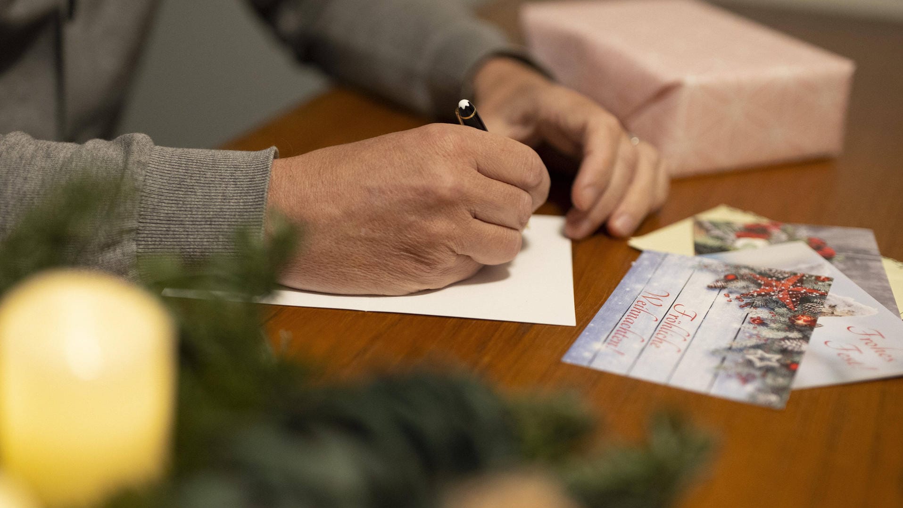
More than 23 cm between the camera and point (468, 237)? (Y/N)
Y
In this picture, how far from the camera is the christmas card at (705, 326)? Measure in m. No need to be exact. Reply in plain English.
The distance from the camera to the christmas card at (705, 326) is 0.43 m.
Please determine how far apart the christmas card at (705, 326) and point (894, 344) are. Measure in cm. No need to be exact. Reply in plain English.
Point (894, 344) lies at a distance from the christmas card at (705, 326) of about 8 cm.
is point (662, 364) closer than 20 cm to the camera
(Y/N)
N
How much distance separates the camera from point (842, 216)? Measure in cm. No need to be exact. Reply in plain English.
Along the camera's viewing axis, point (842, 216) is 55 cm out.
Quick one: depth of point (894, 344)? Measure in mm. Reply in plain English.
The z-distance from the camera to point (894, 344) is 421 mm.
